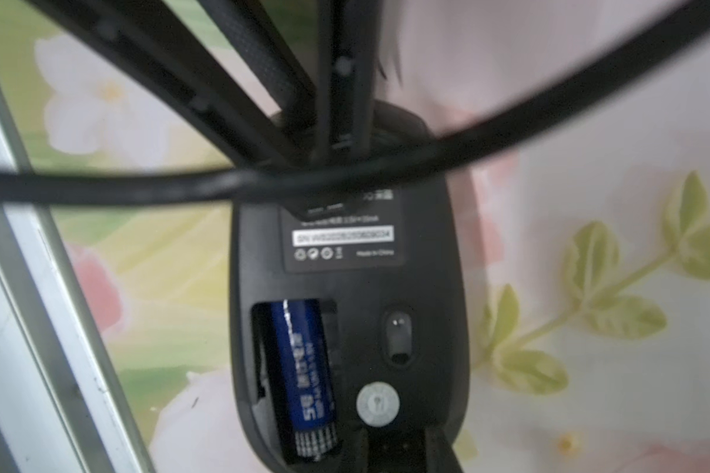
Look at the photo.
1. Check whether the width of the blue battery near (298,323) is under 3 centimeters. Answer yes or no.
yes
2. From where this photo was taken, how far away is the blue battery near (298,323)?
around 9.6 centimeters
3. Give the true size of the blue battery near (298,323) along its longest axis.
around 3.9 centimeters
